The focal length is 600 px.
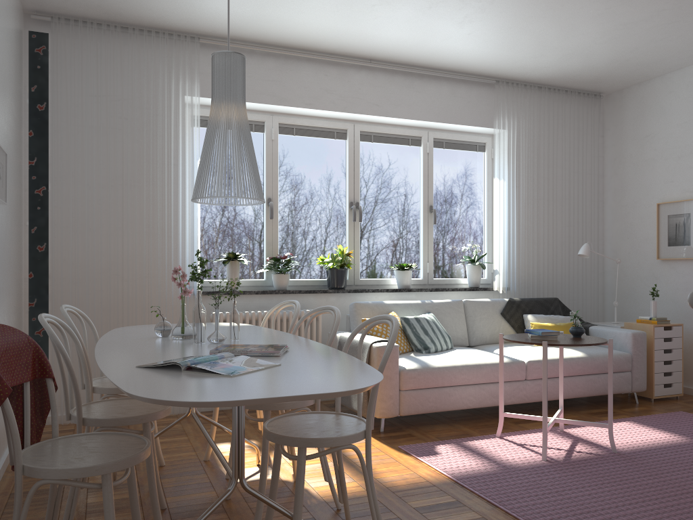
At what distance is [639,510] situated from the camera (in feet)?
8.88

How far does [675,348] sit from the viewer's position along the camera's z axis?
5076 millimetres

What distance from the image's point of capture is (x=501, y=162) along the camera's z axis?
5627 mm

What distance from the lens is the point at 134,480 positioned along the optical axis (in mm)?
2108

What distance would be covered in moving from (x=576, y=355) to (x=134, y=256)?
345 centimetres

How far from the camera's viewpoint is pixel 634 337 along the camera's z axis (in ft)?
16.0

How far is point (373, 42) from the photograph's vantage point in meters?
4.77

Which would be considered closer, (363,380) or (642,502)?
(363,380)

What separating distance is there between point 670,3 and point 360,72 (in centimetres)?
236

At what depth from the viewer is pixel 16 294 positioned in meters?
3.85

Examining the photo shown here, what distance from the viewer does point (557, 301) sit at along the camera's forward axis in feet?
18.3

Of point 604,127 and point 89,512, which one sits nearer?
point 89,512

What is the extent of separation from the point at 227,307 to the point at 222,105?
2625mm

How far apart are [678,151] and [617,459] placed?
10.7 feet

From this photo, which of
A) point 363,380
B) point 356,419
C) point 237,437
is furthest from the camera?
point 356,419

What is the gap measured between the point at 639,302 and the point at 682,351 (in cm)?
80

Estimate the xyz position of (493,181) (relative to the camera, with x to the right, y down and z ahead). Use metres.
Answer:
(1.46, -0.89, 5.98)

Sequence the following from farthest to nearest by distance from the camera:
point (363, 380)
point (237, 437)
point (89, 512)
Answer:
1. point (89, 512)
2. point (237, 437)
3. point (363, 380)

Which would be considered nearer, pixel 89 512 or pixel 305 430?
pixel 305 430

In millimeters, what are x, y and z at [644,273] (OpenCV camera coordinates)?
(2859, 26, 5755)

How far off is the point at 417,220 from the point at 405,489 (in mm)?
3139

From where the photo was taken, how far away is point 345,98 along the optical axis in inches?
202

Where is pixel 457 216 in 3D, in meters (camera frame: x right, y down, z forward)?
(1.09, -0.53, 5.86)
